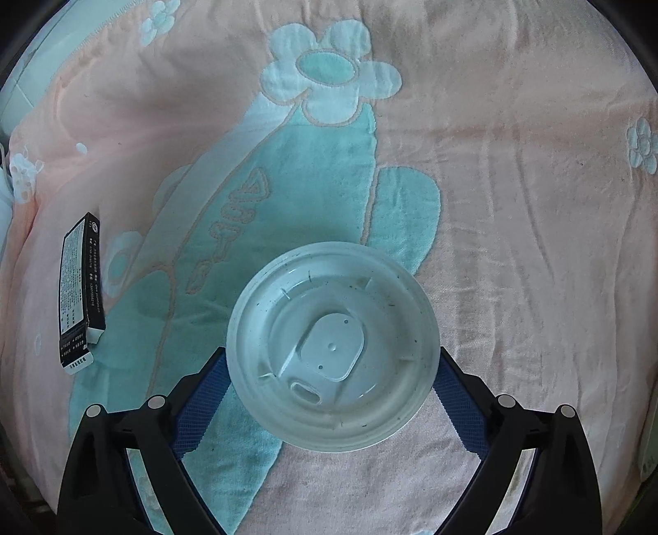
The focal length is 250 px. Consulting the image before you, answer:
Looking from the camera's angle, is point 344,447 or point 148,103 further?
point 148,103

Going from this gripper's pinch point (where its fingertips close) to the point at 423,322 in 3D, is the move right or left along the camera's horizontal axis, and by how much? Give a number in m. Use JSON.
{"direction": "right", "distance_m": 0.043}

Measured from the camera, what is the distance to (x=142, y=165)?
17.2cm

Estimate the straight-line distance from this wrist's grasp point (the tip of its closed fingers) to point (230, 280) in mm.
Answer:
67

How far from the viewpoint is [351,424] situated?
0.10 m

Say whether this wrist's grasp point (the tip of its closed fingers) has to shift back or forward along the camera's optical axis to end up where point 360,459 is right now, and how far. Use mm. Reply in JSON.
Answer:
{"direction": "back", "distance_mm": 27}

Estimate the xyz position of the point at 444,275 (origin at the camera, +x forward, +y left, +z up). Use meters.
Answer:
(0.128, -0.063, 0.003)

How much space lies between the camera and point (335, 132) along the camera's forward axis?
0.16 meters

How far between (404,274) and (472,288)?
4.5 cm

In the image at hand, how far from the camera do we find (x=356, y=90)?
0.14 metres

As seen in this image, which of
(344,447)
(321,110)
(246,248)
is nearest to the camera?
(344,447)

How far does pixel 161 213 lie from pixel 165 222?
0.035 ft

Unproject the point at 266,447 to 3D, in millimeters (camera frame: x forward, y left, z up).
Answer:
(105, 31, -85)

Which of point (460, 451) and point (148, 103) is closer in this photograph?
point (460, 451)

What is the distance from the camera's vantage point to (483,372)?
11.0 centimetres

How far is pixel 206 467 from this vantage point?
10.1 cm

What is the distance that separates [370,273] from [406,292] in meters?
0.02

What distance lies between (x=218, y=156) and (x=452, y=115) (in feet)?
0.57

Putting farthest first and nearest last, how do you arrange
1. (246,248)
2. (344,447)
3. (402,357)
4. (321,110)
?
(321,110)
(246,248)
(402,357)
(344,447)

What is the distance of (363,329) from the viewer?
0.12 meters

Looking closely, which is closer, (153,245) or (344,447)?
(344,447)

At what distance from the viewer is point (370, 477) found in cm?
9.8

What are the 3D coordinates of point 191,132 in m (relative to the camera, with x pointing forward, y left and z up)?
(0.173, 0.122, 0.131)

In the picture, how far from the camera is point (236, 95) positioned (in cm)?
14.9

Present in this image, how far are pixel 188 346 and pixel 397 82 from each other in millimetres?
210

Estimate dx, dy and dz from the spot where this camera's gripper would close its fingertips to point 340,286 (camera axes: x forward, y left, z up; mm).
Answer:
(-2, -5, 33)

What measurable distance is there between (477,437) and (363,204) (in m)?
0.13
